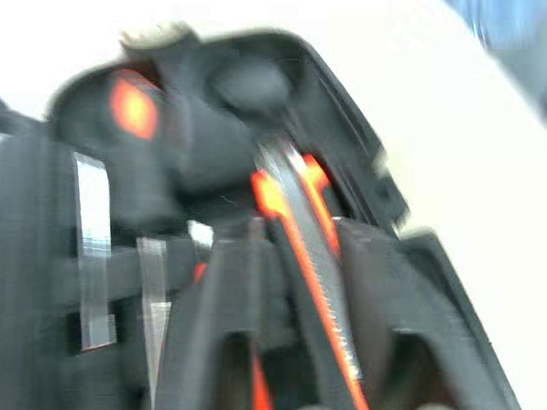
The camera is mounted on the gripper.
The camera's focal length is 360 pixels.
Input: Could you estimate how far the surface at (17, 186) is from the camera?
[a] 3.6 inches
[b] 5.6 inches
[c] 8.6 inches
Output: [b]
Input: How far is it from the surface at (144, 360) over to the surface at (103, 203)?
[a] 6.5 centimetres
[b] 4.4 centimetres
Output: [a]
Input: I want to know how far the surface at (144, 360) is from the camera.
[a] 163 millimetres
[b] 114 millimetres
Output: [b]
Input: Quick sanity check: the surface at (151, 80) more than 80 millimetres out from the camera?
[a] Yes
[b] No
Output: [a]
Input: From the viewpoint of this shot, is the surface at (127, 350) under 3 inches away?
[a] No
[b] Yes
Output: [a]
